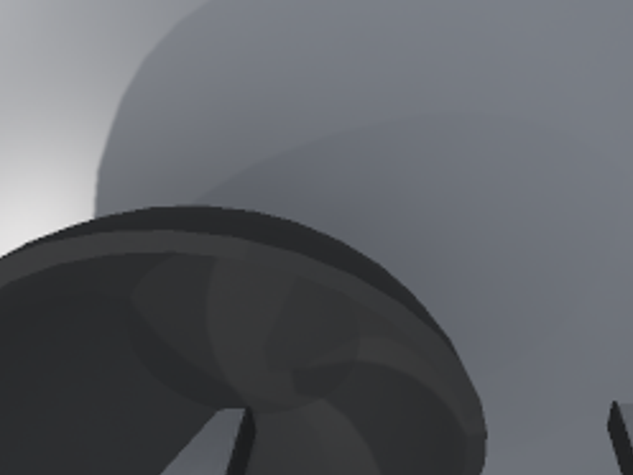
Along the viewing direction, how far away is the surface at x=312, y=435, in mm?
126 mm.

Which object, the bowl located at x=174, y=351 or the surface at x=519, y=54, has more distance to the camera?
The bowl located at x=174, y=351.

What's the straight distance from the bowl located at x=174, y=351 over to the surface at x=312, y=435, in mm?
32 mm.

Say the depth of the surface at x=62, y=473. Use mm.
117 mm.

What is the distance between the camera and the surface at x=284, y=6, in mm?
87 mm.

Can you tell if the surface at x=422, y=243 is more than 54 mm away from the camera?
Yep.

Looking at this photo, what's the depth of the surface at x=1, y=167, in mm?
106 mm.

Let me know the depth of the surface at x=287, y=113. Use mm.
96 mm.

